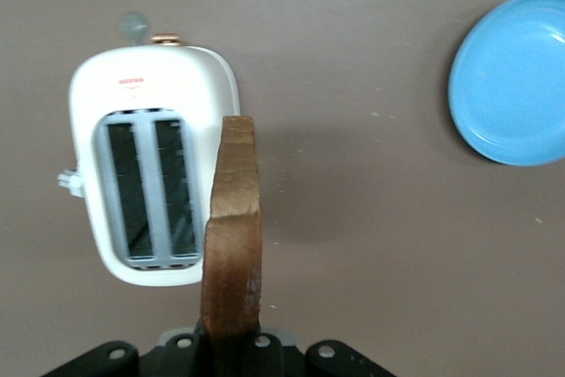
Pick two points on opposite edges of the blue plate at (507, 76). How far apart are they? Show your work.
True span ≈ 18.7 cm
Edges: (506, 2), (506, 163)
Span in pixels = 163 - 2 = 161 px
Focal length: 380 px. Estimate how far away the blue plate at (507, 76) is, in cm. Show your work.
Distance = focal length · true span / span in pixels = 380 · 18.7 / 161 = 44.1 cm
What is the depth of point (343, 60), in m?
0.457
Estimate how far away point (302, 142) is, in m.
0.485
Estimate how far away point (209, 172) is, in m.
0.326
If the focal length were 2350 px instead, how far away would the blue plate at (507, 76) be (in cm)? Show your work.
Distance = focal length · true span / span in pixels = 2350 · 18.7 / 161 = 273.0 cm
